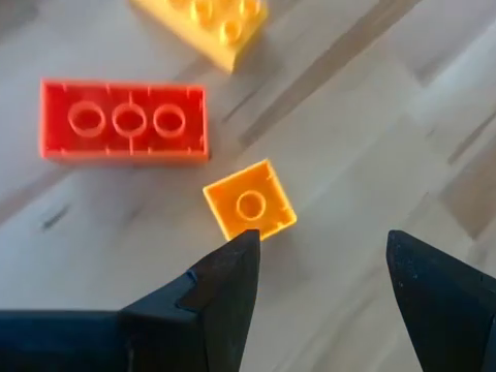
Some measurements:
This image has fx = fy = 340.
If the red block seen at (124, 120) were shoved straight toward the small orange block seen at (250, 203), which way would it slide in the camera's view, left or right? -> right
Sweeping the red block seen at (124, 120) away from the yellow block seen at (209, 22) means moving it which way in the image, left or right? -> left
